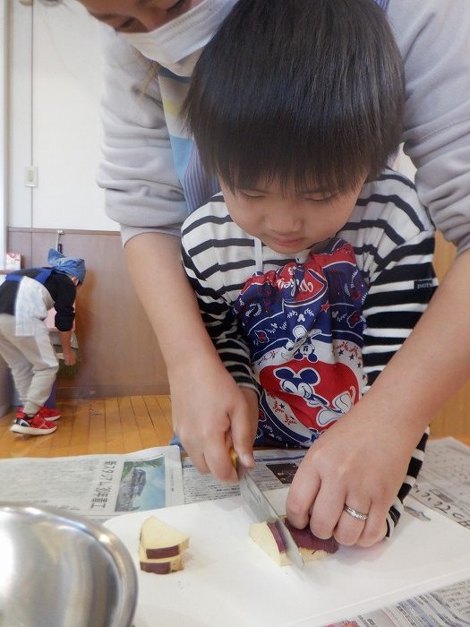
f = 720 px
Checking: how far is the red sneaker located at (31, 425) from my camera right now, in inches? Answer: ~115.5 inches.
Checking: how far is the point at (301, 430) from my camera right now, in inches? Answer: ~53.8 inches.
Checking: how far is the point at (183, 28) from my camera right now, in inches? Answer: ~38.6 inches.
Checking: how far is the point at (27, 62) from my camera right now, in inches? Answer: ~135.7 inches.
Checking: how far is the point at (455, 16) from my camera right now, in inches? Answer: ~40.7 inches.
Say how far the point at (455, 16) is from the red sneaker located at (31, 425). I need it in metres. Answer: ~2.392 metres.
